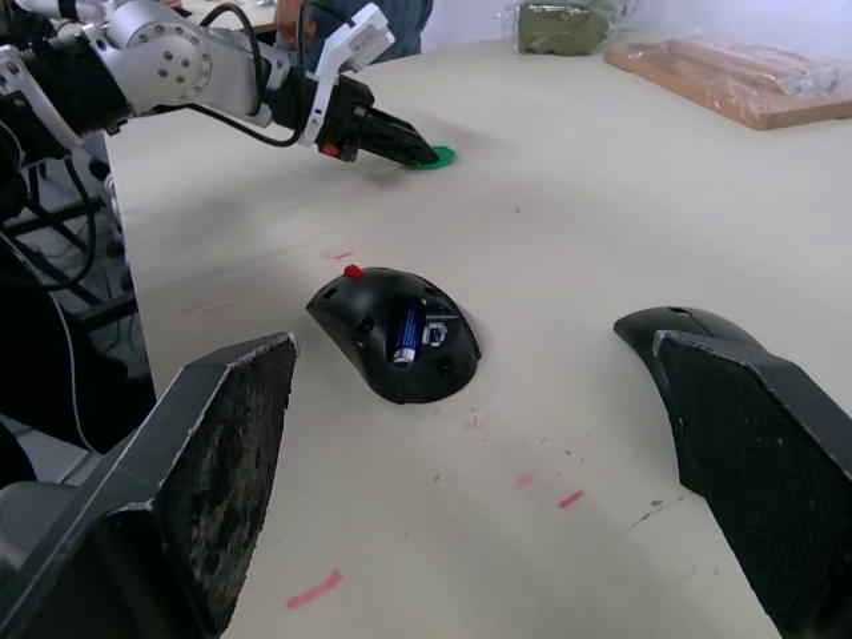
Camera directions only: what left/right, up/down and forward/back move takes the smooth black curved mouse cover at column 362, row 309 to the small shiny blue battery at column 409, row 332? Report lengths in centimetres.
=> Right: 2.4 cm, down: 1.1 cm, back: 1.1 cm
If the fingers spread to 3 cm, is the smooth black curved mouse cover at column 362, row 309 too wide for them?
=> Yep
